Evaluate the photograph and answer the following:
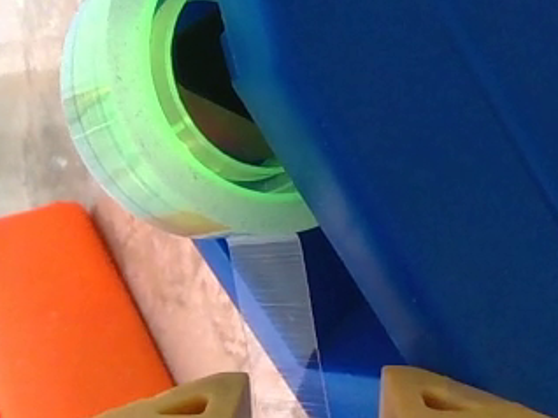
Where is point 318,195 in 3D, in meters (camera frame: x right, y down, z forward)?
(0.005, -0.002, 0.082)

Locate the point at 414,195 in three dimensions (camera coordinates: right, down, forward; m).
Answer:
(0.016, -0.002, 0.080)

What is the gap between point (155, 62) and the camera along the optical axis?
82 millimetres

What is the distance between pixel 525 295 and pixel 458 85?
0.027 metres

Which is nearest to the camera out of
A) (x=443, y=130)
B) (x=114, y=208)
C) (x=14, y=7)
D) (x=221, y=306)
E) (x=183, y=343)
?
(x=443, y=130)

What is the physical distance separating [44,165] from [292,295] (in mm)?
370

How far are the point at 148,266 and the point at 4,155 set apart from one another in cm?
26.7

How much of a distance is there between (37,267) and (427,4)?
0.952 feet

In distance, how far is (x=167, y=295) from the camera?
12.26 inches

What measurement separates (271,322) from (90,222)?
0.274 m

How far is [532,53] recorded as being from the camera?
0.293ft

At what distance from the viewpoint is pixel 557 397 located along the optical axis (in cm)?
8.7

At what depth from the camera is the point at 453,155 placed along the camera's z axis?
83 mm

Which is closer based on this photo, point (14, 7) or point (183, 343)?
point (183, 343)

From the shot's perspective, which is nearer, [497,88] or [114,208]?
[497,88]

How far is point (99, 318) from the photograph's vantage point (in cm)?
33.0

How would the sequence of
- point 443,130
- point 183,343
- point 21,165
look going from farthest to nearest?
point 21,165, point 183,343, point 443,130

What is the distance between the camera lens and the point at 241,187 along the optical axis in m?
0.086

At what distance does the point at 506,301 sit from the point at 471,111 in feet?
0.078

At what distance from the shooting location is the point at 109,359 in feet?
1.051

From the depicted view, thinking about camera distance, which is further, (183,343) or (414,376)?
(183,343)

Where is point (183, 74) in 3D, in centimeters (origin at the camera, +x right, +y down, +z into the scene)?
(-1.2, -1.6, 8.3)

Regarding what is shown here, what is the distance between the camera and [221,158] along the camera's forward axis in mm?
85
